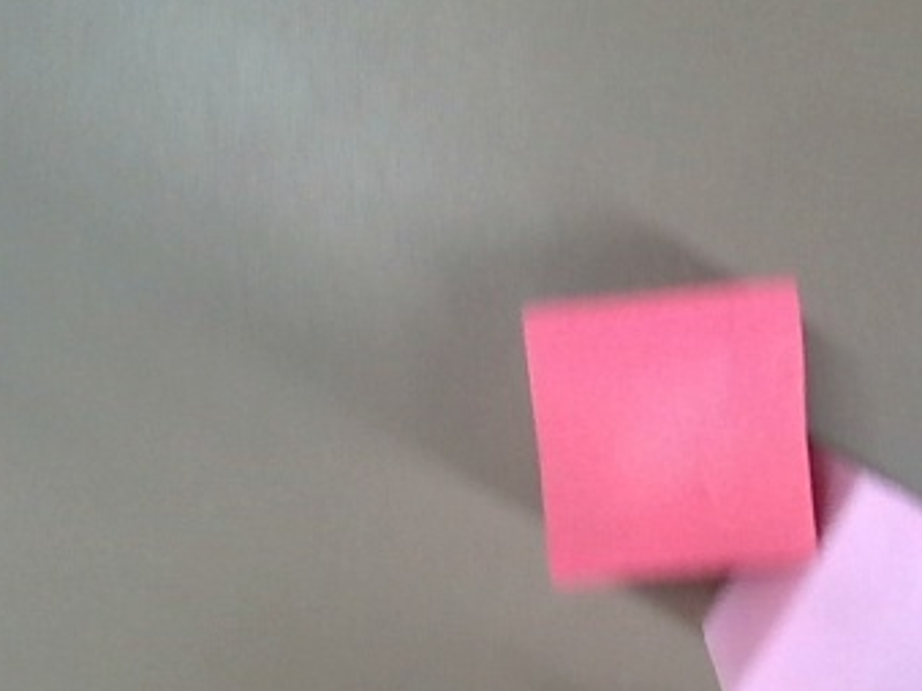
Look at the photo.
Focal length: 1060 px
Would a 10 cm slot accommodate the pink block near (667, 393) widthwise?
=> Yes.
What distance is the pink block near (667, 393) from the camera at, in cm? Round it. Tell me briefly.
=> The pink block near (667, 393) sits about 23 cm away.
